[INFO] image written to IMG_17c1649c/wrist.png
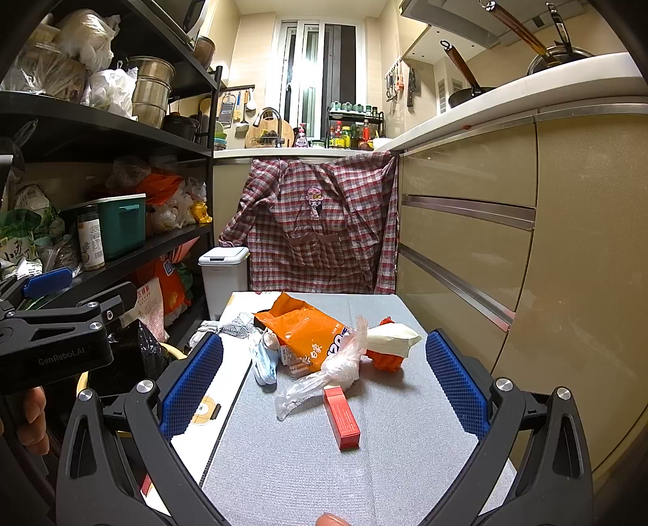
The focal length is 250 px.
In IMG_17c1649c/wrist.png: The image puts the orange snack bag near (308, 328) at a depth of 42 cm.
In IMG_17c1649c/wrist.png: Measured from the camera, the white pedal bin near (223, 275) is 101 cm away.
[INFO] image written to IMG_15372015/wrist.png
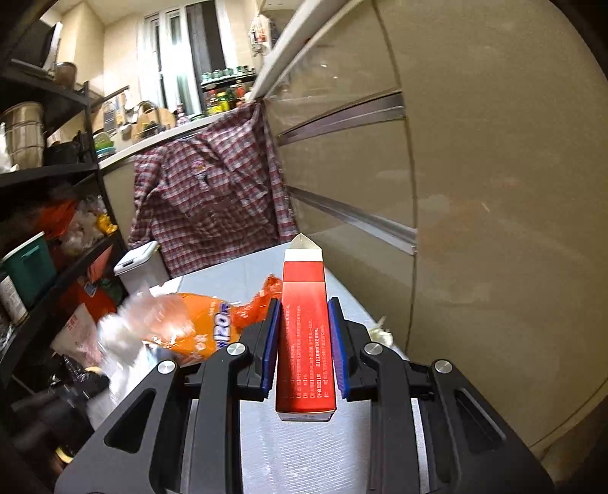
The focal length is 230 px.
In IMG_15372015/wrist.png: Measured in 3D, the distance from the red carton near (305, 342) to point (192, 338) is 27 cm.
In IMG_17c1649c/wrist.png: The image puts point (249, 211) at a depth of 113 cm.
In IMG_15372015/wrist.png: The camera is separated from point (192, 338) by 30 cm.
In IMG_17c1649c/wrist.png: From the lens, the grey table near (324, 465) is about 23 cm away.
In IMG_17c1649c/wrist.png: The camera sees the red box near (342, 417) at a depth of 28 cm.
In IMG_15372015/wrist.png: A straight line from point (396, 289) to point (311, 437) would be 25 cm long.
